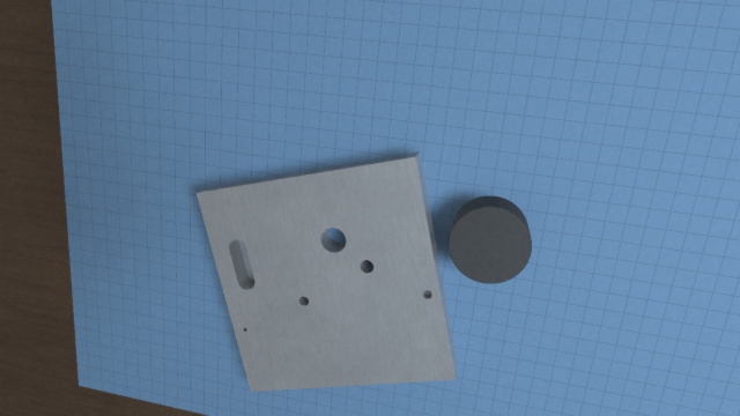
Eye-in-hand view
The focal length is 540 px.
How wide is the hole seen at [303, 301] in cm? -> 0.9 centimetres.
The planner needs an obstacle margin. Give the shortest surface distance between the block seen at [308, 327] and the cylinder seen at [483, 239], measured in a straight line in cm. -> 1.4 centimetres.
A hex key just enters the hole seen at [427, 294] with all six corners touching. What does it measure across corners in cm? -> 0.8 centimetres.
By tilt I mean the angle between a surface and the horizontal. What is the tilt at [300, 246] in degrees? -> 0 deg.
